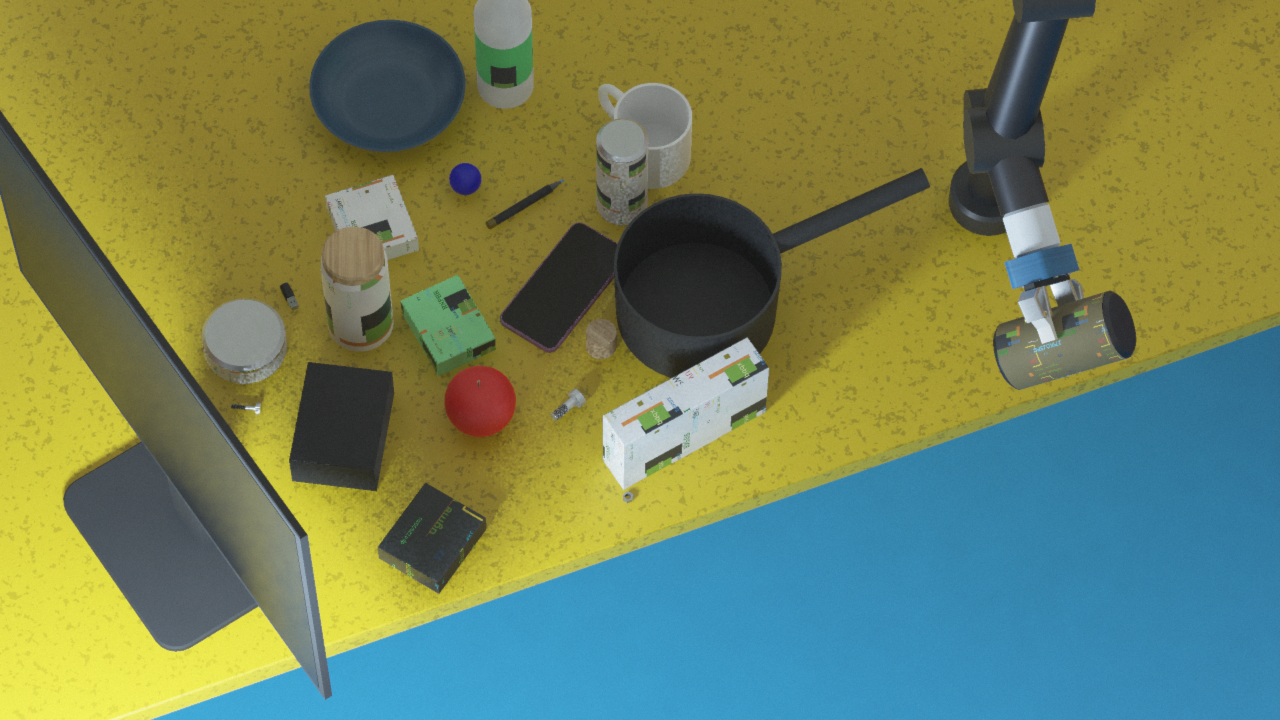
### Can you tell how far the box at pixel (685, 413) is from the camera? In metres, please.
The camera is separated from the box at pixel (685, 413) by 3.90 m.

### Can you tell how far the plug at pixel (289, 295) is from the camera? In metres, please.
The camera is separated from the plug at pixel (289, 295) by 4.06 m.

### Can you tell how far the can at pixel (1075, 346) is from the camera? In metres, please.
The camera is separated from the can at pixel (1075, 346) by 3.69 m.

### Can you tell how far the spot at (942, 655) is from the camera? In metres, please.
The camera is separated from the spot at (942, 655) by 4.57 m.

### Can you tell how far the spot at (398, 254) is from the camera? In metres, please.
The camera is separated from the spot at (398, 254) by 4.09 m.

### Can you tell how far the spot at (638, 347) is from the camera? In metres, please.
The camera is separated from the spot at (638, 347) by 4.01 m.

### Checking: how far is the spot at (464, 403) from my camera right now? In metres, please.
In camera coordinates, the spot at (464, 403) has a depth of 3.94 m.

